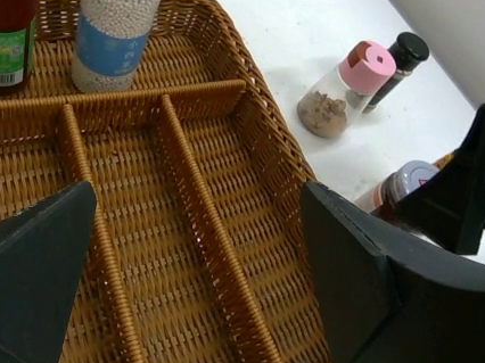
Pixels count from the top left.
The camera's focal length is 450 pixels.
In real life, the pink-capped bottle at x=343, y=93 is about twelve centimetres long.
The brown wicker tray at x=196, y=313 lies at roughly thirty-four centimetres from the camera.
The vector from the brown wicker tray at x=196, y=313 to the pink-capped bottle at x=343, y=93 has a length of twenty-six centimetres.
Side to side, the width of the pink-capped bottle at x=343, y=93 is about five centimetres.
